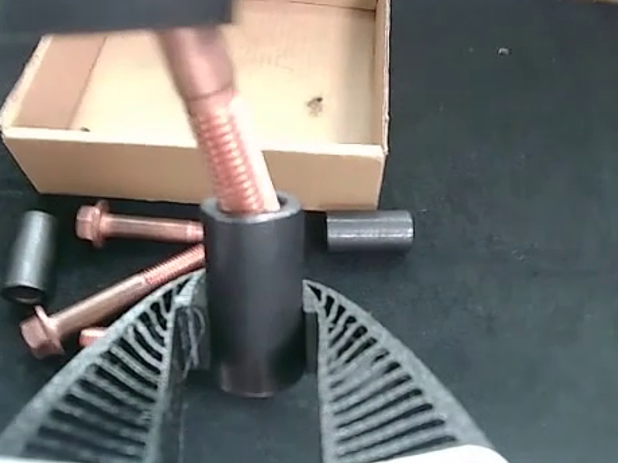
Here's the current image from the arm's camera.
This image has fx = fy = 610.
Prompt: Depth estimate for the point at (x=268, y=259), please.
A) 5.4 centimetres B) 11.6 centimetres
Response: B)

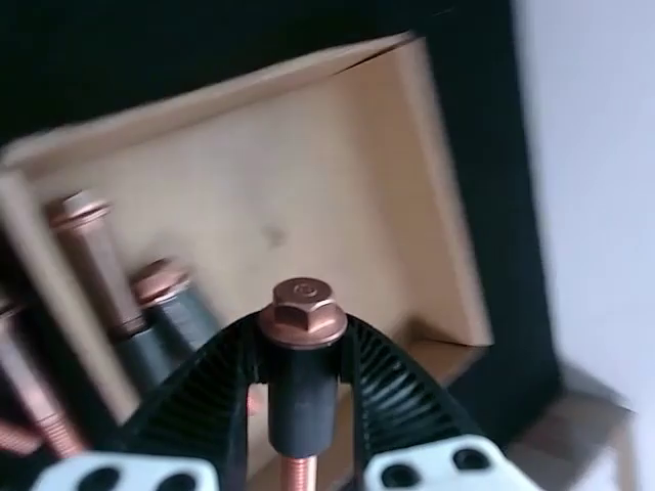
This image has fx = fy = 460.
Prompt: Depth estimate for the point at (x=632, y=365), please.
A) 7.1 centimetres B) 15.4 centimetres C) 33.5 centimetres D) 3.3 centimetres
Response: C)

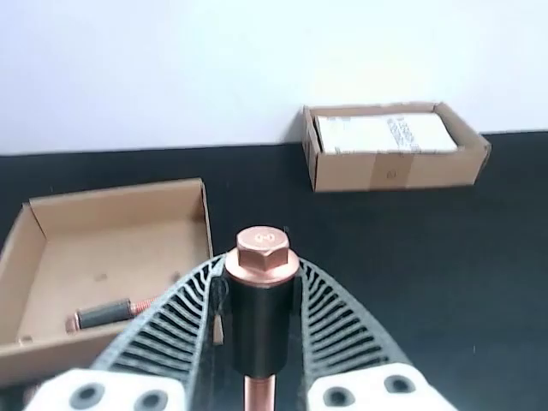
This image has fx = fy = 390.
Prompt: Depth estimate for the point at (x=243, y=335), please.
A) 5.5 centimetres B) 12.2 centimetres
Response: B)

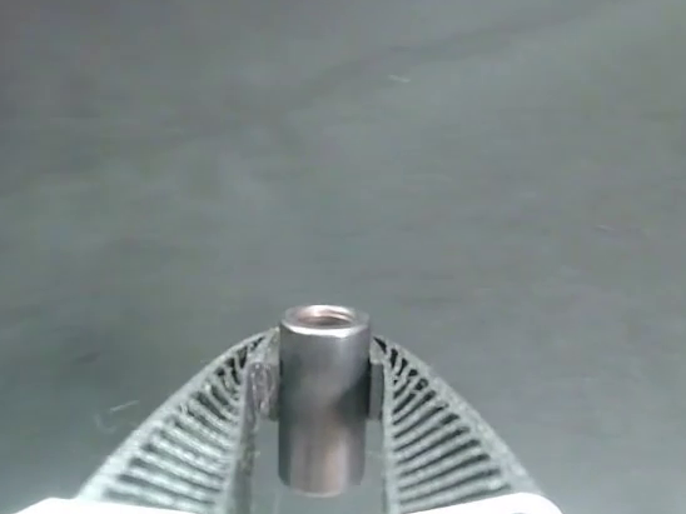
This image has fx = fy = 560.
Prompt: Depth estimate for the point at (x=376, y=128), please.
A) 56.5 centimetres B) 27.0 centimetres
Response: B)

